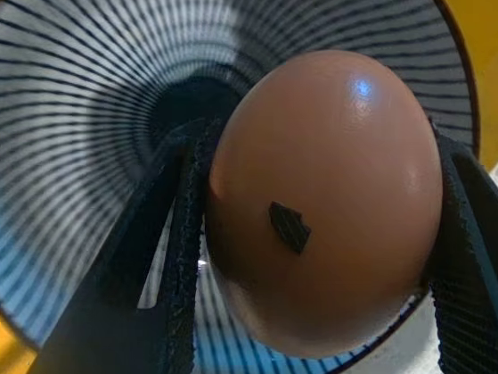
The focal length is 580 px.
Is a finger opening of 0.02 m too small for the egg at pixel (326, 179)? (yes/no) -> Yes.
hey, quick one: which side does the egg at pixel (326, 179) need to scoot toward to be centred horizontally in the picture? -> left
